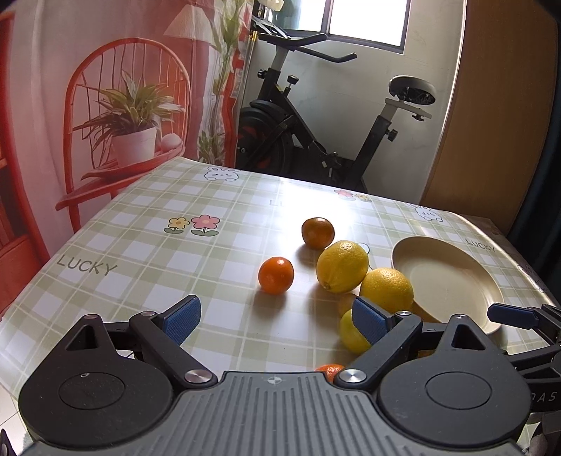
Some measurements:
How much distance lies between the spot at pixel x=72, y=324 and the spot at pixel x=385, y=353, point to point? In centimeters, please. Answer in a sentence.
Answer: Measured in 3D, the distance from the spot at pixel x=72, y=324 to the spot at pixel x=385, y=353 is 26.8 centimetres.
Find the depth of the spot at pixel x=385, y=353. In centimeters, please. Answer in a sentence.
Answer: The distance from the camera to the spot at pixel x=385, y=353 is 6.8 centimetres.
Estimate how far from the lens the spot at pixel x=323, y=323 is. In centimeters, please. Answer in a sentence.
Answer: Relative to the camera, the spot at pixel x=323, y=323 sits at a depth of 24.8 centimetres.
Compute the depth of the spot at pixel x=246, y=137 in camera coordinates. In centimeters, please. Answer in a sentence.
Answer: In camera coordinates, the spot at pixel x=246, y=137 has a depth of 126.0 centimetres.
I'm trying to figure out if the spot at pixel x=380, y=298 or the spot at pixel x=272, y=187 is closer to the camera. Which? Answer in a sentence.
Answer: Depth-wise, of the spot at pixel x=380, y=298 and the spot at pixel x=272, y=187, the nearer is the spot at pixel x=380, y=298.
